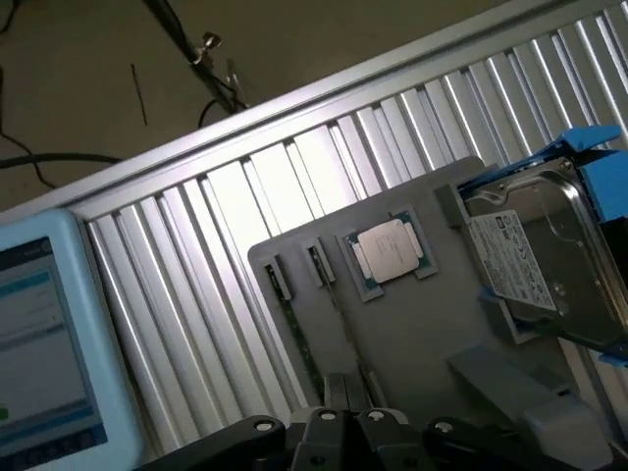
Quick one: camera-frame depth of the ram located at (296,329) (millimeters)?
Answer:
~302 mm
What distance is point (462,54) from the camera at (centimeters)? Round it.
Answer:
~32 cm
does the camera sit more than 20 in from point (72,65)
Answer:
yes
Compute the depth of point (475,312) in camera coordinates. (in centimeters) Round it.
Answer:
~31 cm
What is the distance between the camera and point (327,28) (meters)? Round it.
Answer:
~1.26 m
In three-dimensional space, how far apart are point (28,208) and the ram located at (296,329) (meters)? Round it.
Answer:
~0.25 m
